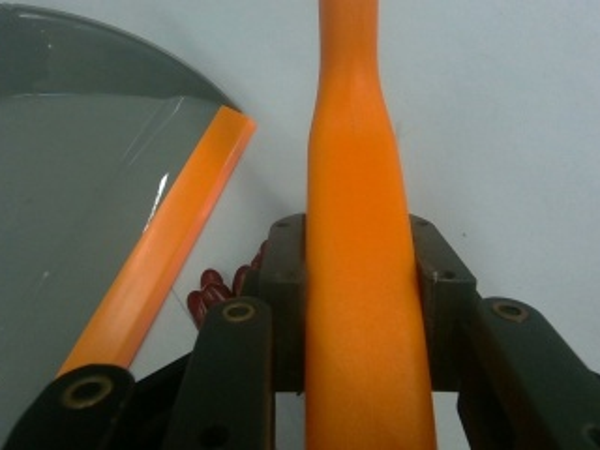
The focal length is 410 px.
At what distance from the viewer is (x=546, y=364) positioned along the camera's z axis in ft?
0.186

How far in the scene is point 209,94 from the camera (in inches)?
7.47

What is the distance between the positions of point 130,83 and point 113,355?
0.124 metres

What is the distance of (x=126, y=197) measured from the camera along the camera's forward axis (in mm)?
163

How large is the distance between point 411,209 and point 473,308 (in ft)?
0.317

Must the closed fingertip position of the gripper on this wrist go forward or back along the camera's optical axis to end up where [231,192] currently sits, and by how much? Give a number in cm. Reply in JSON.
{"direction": "forward", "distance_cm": 5.4}

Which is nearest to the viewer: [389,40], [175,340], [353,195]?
[353,195]

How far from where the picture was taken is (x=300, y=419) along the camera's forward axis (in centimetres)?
11.1

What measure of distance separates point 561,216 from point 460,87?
7.9 cm

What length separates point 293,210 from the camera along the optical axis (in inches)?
6.43

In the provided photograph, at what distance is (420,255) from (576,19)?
9.29 inches

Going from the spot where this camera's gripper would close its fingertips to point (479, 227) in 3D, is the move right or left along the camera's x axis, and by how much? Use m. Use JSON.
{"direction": "right", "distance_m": 0.060}

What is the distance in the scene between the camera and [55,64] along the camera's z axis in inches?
7.46

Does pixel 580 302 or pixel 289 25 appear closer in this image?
pixel 580 302

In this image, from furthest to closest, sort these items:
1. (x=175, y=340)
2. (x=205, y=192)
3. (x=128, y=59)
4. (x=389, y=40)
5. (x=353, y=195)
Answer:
(x=389, y=40) → (x=128, y=59) → (x=205, y=192) → (x=175, y=340) → (x=353, y=195)

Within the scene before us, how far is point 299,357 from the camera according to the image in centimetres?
7.8

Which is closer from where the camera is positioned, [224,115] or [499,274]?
[499,274]

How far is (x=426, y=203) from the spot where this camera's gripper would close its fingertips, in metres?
0.070

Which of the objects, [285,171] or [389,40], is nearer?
[285,171]

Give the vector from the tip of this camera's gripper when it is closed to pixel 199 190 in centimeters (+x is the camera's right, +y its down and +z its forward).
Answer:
(-5.1, -2.0, 4.8)

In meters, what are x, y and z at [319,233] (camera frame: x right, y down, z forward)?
(0.004, 0.002, 0.088)

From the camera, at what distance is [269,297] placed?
77mm

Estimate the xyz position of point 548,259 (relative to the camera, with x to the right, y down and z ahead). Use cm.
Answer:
(9.8, 1.4, 15.8)

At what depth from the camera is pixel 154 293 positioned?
144 millimetres

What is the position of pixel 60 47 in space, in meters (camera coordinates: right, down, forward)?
(-0.110, -0.081, 0.189)

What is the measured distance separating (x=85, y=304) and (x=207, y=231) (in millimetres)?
49

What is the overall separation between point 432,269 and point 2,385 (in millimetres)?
137
